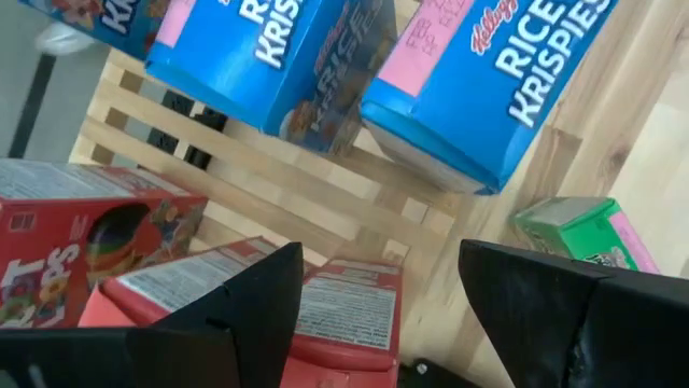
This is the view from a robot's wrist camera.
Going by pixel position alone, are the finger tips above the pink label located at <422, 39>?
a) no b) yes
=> a
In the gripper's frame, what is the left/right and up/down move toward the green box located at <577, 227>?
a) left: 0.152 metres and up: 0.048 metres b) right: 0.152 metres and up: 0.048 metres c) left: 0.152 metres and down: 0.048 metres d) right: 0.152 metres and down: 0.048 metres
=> d
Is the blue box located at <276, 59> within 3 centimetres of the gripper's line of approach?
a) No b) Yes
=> a
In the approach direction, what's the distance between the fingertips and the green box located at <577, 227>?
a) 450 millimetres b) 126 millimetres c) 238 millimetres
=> b
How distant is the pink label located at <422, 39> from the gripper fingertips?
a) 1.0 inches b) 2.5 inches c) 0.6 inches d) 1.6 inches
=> b
